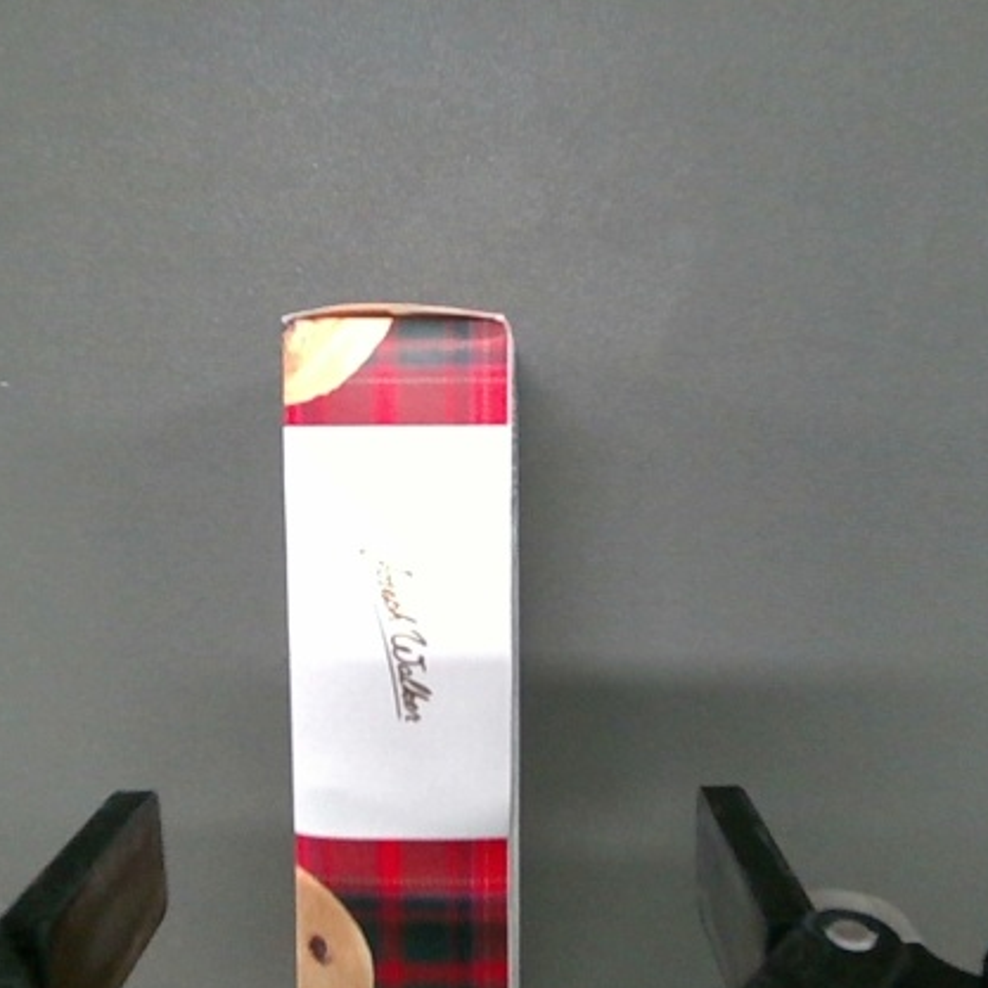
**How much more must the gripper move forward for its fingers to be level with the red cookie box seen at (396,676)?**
0.8 cm.

